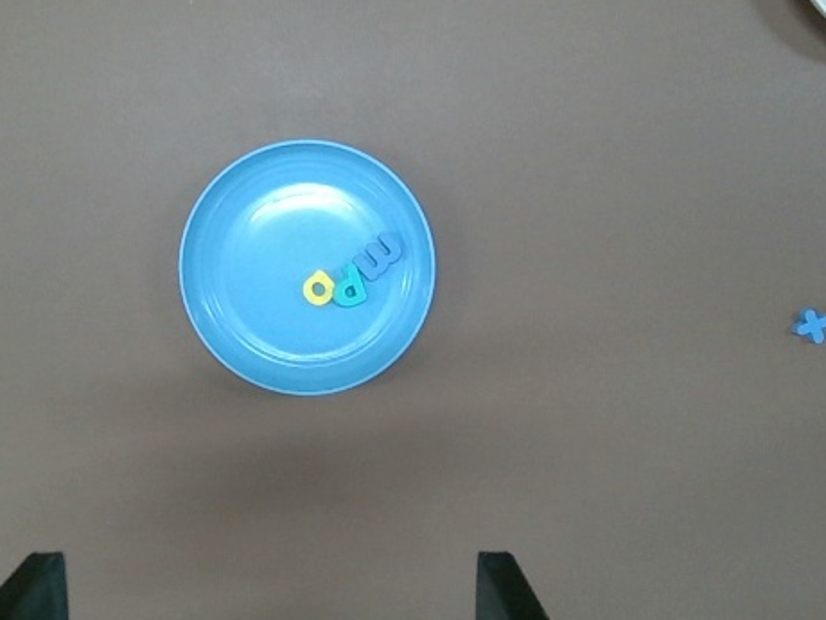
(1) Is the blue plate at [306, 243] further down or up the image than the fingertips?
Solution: up
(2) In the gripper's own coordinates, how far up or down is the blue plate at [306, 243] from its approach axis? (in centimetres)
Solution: up: 7.6 cm
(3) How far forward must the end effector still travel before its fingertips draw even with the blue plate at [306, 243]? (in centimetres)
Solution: 39.8 cm
